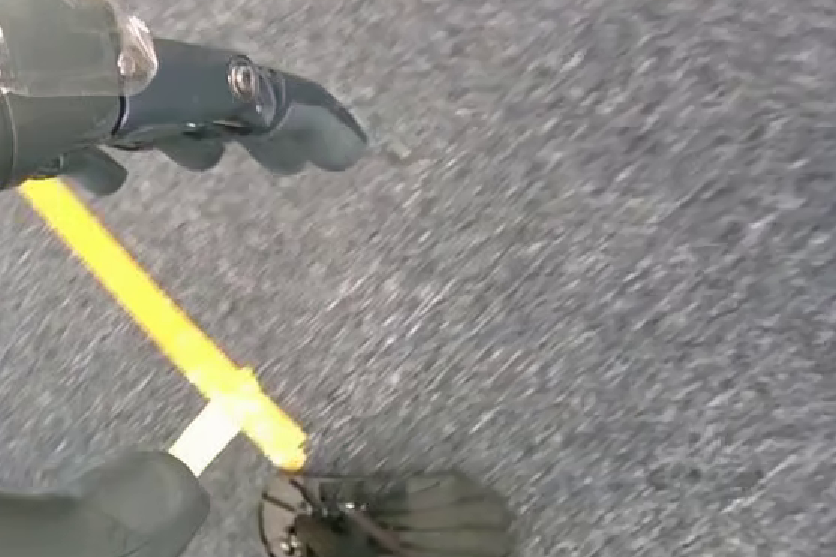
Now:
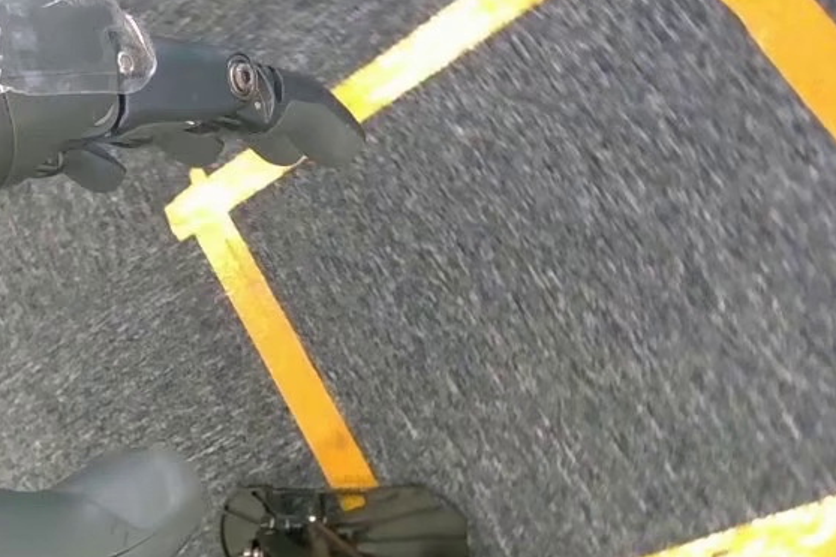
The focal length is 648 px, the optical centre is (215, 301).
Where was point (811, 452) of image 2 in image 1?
out of view
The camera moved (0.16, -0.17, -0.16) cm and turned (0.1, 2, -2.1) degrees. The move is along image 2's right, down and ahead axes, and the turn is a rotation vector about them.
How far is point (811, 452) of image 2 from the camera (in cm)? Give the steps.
In image 1: out of view, so can't triangulate
Estimated depth ≈ 41.9 cm
